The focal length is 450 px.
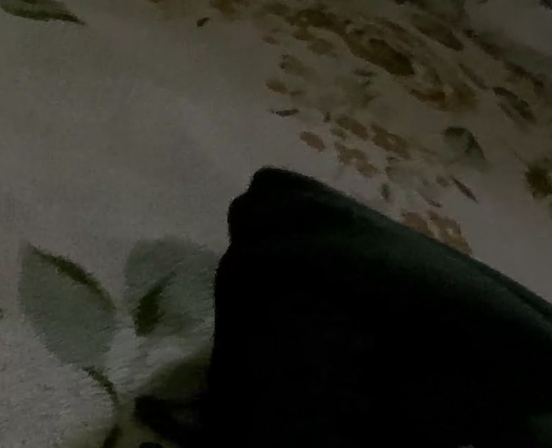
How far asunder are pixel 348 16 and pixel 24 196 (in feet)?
1.07

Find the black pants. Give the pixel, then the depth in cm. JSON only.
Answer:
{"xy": [425, 410], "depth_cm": 11.2}

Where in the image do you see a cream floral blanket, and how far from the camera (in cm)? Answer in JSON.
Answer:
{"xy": [62, 149], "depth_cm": 19.3}

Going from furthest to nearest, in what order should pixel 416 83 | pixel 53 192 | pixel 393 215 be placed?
pixel 416 83 > pixel 393 215 > pixel 53 192

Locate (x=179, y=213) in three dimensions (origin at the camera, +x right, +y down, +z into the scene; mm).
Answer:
(-42, -6, 192)

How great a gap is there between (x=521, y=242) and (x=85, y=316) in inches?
10.50

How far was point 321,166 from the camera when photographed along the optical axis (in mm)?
240

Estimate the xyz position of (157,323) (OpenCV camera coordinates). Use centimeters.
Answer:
(-4.4, 3.5, 15.9)

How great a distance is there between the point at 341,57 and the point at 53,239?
252 mm

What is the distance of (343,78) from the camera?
0.31 meters

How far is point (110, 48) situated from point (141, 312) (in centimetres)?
17.6

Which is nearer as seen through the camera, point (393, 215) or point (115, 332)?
point (115, 332)

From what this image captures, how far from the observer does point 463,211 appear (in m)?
0.27

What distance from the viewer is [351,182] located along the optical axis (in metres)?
0.24

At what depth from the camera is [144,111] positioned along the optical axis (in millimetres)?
223

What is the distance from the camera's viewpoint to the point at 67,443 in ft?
0.40

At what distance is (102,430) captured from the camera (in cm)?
12.7

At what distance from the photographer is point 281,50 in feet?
1.00

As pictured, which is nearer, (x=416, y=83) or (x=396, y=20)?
(x=416, y=83)
